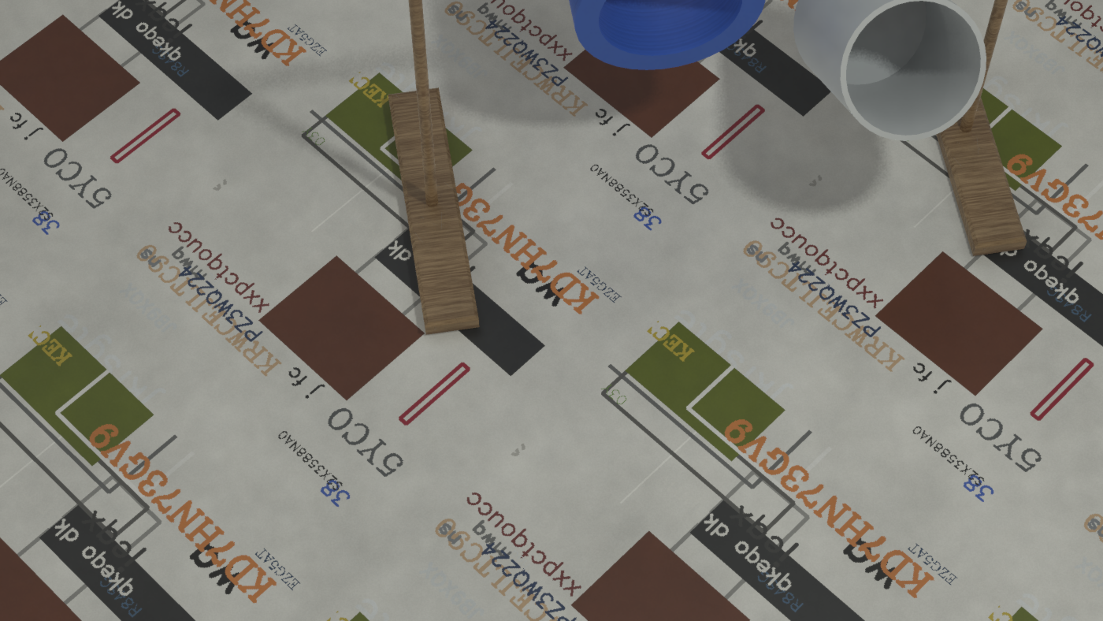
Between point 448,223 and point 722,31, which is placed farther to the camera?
point 448,223

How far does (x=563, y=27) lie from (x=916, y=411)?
324 millimetres

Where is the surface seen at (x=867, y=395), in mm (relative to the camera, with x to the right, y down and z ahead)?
(174, 47, 1249)

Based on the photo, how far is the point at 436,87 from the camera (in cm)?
134.0

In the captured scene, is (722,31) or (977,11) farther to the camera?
(977,11)

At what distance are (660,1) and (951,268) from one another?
22.9 centimetres

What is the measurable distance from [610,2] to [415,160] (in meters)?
0.165

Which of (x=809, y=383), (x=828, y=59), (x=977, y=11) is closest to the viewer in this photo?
(x=828, y=59)

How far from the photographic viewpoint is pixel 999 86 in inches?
53.26

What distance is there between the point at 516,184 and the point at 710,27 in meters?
0.169

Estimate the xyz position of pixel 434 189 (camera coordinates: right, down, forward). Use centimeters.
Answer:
(-6.6, -6.8, 128.1)

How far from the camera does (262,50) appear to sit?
4.481 feet

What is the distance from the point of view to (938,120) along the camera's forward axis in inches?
46.30

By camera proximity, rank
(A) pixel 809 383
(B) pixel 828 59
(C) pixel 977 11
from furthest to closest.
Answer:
(C) pixel 977 11 → (A) pixel 809 383 → (B) pixel 828 59

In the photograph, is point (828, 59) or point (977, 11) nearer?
point (828, 59)

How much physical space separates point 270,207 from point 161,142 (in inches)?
3.17

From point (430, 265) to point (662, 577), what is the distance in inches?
8.82

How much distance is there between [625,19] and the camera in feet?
3.993

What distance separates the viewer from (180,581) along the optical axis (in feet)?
3.915

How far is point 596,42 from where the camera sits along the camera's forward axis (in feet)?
3.912

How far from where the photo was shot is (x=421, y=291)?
4.162 feet

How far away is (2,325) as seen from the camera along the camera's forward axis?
127.1 cm

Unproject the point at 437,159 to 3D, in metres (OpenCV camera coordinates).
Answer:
(-0.066, -0.087, 1.312)
